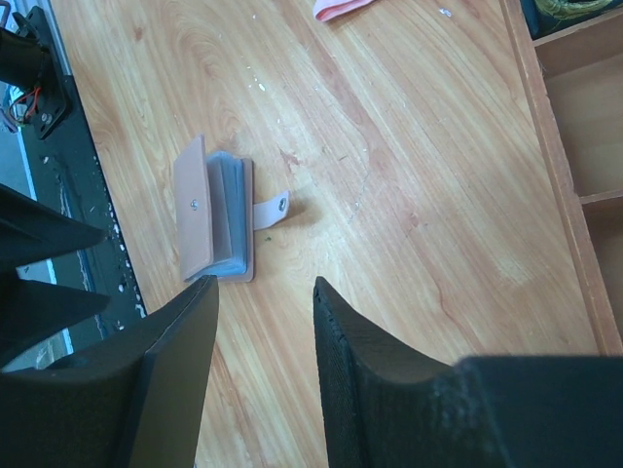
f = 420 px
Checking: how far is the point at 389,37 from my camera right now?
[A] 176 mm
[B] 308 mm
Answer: [B] 308 mm
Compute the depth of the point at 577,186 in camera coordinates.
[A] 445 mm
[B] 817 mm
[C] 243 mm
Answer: [C] 243 mm
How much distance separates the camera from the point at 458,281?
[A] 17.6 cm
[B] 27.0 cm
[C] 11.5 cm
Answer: [B] 27.0 cm
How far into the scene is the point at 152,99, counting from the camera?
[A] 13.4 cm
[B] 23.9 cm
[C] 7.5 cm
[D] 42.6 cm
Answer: [D] 42.6 cm
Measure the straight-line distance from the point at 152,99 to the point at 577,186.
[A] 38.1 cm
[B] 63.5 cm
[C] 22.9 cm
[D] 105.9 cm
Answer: [A] 38.1 cm
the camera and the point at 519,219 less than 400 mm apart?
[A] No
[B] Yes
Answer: [B] Yes
